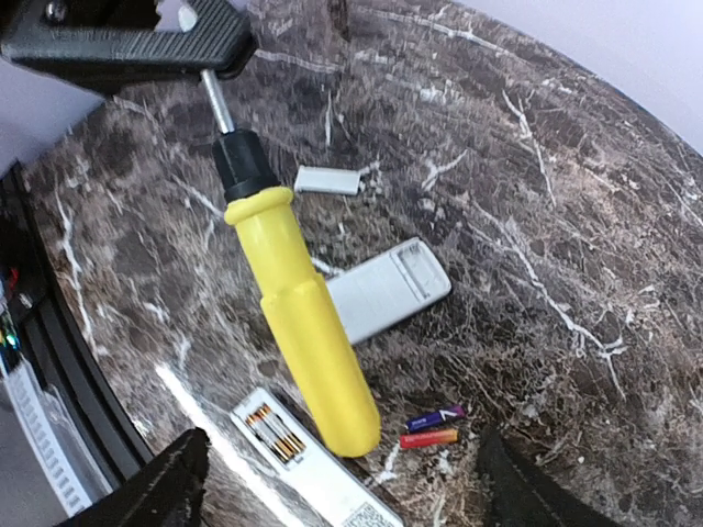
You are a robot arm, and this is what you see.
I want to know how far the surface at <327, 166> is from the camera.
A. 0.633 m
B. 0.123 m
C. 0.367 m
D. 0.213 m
C. 0.367 m
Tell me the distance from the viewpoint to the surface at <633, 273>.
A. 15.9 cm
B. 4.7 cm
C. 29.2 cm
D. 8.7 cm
C. 29.2 cm
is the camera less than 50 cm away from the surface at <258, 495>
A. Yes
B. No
A. Yes
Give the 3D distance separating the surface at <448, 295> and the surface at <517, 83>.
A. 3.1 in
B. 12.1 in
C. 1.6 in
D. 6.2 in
B. 12.1 in
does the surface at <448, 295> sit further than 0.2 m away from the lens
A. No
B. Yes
B. Yes
